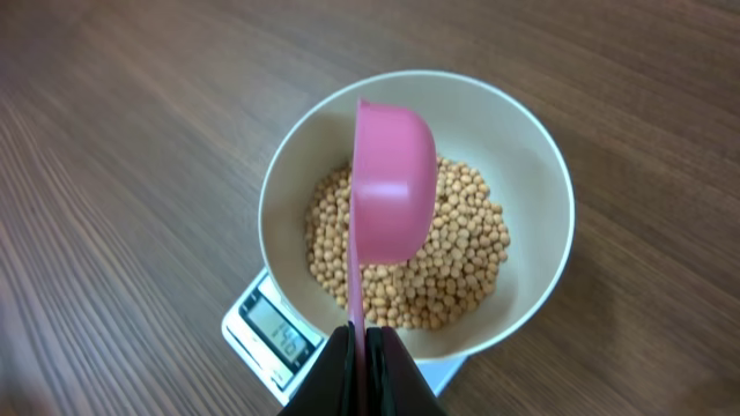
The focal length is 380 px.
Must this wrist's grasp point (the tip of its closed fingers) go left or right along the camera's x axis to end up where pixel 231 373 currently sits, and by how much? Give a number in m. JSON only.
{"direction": "left", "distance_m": 0.101}

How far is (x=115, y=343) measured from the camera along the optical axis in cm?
30.9

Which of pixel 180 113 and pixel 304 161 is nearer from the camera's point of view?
pixel 304 161

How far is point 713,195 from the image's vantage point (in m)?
0.268

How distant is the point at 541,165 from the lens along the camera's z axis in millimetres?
203

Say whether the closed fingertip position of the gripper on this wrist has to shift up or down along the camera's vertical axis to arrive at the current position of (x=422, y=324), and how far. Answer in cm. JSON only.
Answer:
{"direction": "down", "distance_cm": 3.6}

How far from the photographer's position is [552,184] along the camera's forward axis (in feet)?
0.644

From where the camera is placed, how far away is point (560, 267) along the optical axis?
6.78 inches

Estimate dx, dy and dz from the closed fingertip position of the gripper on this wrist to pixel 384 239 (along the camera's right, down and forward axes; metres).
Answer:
(0.007, -0.023, 0.046)

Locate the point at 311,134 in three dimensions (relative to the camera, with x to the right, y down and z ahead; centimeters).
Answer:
(-3.5, -4.6, 23.8)

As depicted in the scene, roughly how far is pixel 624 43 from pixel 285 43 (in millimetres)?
328

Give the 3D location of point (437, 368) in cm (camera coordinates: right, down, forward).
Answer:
(4.6, 10.2, 23.8)

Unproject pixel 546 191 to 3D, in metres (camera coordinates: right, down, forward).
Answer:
(0.098, -0.009, 0.202)

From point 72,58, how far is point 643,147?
62.4cm

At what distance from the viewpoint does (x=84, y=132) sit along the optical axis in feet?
1.340

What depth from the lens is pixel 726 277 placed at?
24.8cm

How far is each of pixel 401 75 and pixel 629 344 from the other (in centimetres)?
22.9

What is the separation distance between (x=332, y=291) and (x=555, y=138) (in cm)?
22.1

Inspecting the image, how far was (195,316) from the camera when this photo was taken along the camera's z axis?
0.305 m

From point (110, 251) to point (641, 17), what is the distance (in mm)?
530

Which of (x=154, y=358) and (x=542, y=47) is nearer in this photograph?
(x=154, y=358)

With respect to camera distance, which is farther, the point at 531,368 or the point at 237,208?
the point at 237,208

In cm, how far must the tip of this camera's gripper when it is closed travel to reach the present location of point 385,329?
0.9

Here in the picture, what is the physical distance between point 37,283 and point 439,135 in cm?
38.6

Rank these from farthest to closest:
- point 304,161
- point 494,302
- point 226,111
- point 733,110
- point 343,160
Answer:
point 226,111, point 733,110, point 343,160, point 304,161, point 494,302

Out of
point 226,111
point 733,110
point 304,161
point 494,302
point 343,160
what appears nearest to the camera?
point 494,302

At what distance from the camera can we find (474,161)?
256mm
